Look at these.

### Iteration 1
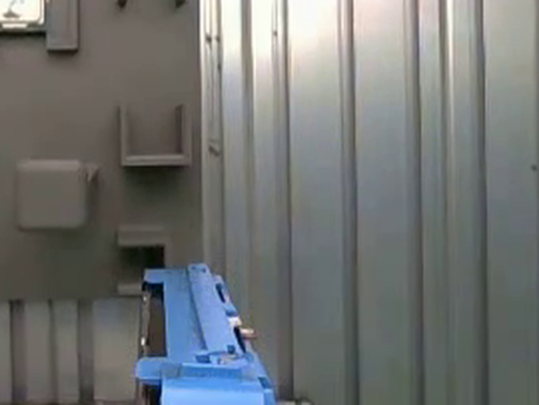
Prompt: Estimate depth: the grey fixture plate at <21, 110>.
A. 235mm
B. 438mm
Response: B


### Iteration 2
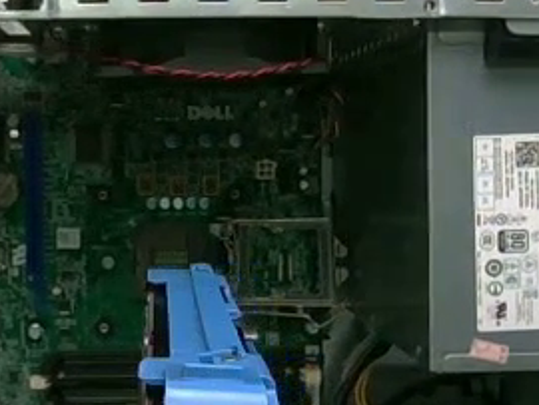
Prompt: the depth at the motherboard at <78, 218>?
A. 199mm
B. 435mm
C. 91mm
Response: B

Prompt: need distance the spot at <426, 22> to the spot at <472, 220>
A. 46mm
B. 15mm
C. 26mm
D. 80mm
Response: D

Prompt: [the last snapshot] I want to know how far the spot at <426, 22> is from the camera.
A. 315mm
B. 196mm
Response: A

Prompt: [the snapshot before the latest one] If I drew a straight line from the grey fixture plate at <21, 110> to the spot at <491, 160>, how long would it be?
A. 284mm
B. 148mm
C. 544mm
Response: A

